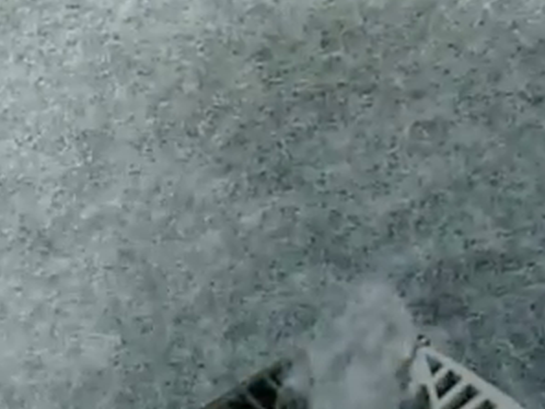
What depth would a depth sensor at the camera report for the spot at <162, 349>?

21 centimetres

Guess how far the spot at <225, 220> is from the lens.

22 centimetres

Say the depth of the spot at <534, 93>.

22 centimetres

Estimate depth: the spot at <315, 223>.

22 centimetres

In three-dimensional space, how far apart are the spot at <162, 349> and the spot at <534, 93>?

12 centimetres

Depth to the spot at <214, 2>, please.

26 centimetres

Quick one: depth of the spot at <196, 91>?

24 centimetres

